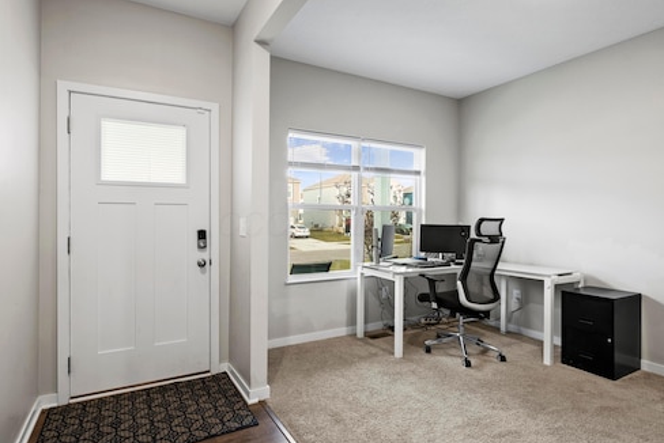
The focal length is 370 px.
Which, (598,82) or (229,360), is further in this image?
(598,82)

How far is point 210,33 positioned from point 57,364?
262cm

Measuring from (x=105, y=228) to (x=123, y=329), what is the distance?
0.72m

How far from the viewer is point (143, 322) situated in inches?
102

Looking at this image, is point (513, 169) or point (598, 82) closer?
point (598, 82)

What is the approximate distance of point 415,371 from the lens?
120 inches

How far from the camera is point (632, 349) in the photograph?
322 centimetres

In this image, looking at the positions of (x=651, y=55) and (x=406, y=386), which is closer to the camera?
(x=406, y=386)

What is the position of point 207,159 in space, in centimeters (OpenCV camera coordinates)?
(-97, -48, 280)

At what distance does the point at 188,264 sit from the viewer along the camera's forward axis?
273 centimetres

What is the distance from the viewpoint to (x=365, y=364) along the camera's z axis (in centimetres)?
316

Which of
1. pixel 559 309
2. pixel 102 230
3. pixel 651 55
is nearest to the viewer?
pixel 102 230

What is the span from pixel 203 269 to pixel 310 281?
1.27 meters

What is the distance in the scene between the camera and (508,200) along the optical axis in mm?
4370

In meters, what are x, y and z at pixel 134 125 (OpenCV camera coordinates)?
(-1.42, -0.69, 2.55)

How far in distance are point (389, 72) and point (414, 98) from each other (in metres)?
0.65

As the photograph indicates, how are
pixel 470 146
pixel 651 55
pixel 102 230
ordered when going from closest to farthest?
pixel 102 230, pixel 651 55, pixel 470 146

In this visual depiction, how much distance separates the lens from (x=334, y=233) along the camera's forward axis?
13.2 feet

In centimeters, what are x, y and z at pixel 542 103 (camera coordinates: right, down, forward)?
(216, -122, 403)

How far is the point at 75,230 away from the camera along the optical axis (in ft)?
7.78

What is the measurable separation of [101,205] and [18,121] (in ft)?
2.48

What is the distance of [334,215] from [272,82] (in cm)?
148

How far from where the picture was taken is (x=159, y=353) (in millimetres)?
2636
